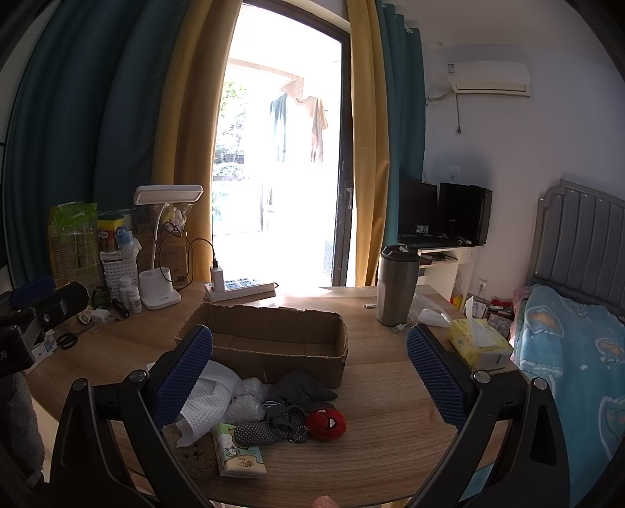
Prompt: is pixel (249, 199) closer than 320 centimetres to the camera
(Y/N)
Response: Y.

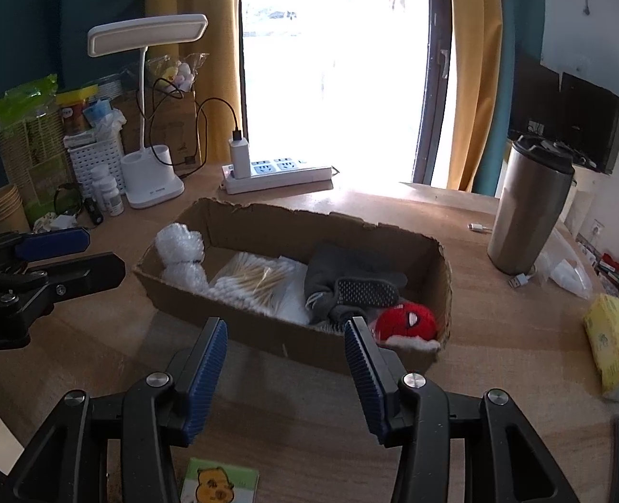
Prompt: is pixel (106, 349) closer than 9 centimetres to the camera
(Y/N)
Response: N.

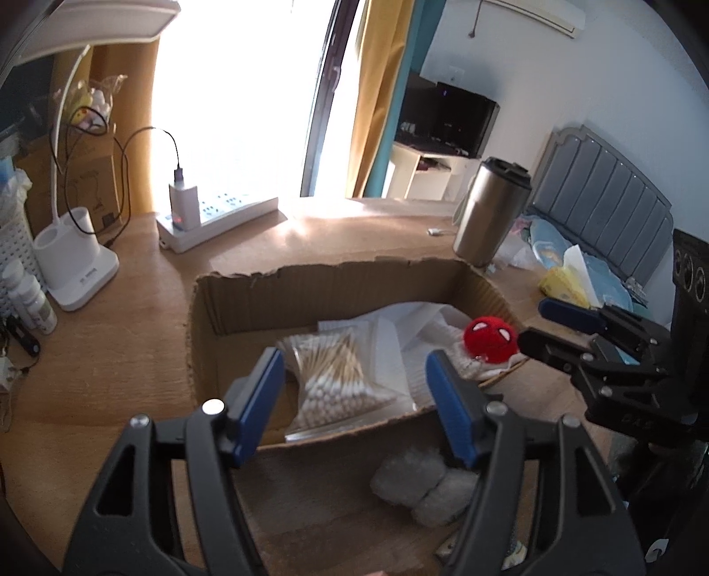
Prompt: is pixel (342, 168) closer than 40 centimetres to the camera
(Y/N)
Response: N.

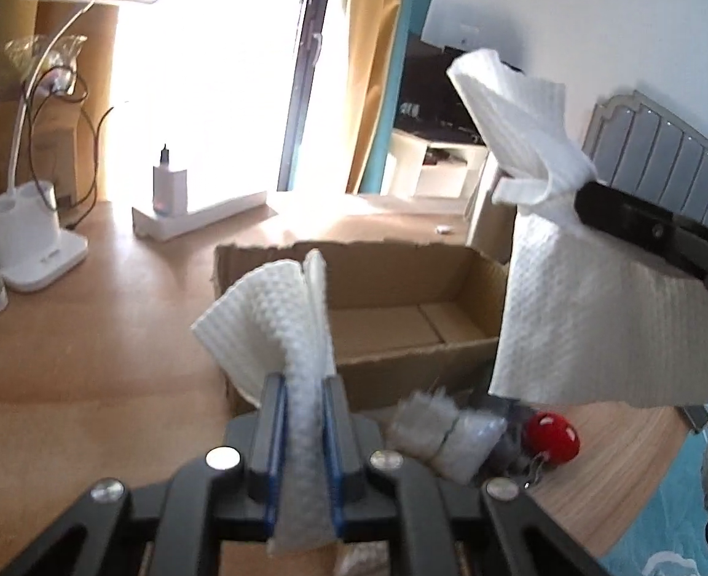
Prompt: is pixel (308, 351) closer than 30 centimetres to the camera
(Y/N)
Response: Y.

